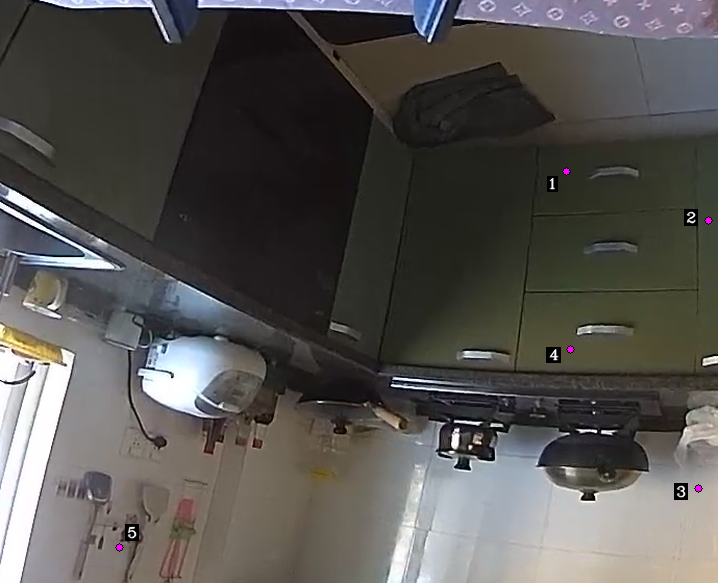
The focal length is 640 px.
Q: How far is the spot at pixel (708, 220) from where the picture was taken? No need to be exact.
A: The camera is separated from the spot at pixel (708, 220) by 149 centimetres.
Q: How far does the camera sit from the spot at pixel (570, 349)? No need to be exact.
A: The spot at pixel (570, 349) is at a depth of 157 centimetres.
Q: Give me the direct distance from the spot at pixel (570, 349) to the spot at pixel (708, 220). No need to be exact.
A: Going straight from the spot at pixel (570, 349) to the spot at pixel (708, 220) covers 49 centimetres.
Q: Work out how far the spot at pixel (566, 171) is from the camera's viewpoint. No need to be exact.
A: The spot at pixel (566, 171) is at a depth of 174 centimetres.
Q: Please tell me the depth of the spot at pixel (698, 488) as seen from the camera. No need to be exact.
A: From the look of it, the spot at pixel (698, 488) is 174 centimetres from the camera.
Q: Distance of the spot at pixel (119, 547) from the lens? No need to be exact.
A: From the viewpoint of this photo, the spot at pixel (119, 547) is 171 centimetres away.
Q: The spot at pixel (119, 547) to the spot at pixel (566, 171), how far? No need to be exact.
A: From the spot at pixel (119, 547) to the spot at pixel (566, 171) it is 169 centimetres.
